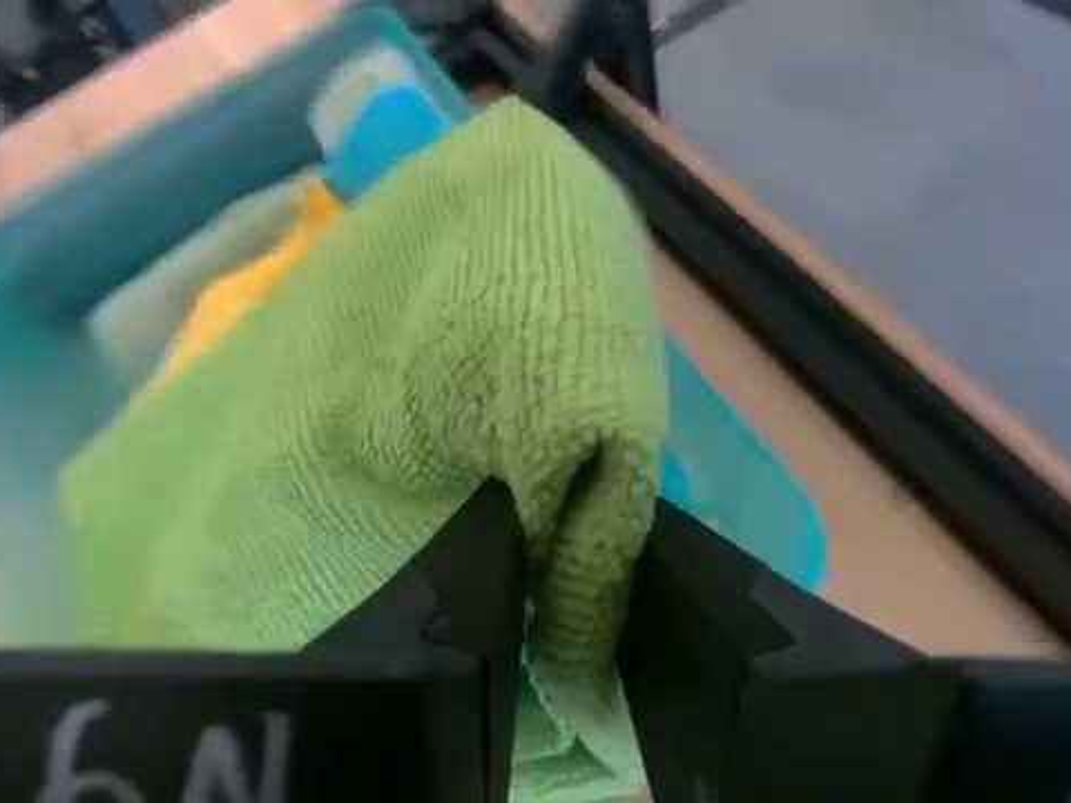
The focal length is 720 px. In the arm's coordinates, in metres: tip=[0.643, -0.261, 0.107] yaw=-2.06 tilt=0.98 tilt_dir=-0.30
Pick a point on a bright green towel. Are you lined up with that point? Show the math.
Bright green towel: at (420, 382)
Where the gripper would land, going straight down: (549, 522)
Error right in the image ≈ -0.018 m
Error up in the image ≈ 0.022 m
Image right, in the arm's axes = (cos(yaw), sin(yaw)) = (cos(-2.06), sin(-2.06)) = (-0.470, -0.883)
Image up, in the arm's axes = (-sin(yaw), cos(yaw)) = (0.883, -0.470)
Move = error right × image right + error up × image up = -0.018 × (-0.470, -0.883) + 0.022 × (0.883, -0.470) = (0.028, 0.006) m
New position = tip + move = (0.643, -0.261) + (0.028, 0.006) = (0.671, -0.255) m
Distance to move = √(0.028² + 0.006²) = 0.029 m
Lined up (within 0.02 m)? 0.029 ≥ 0.02, so no
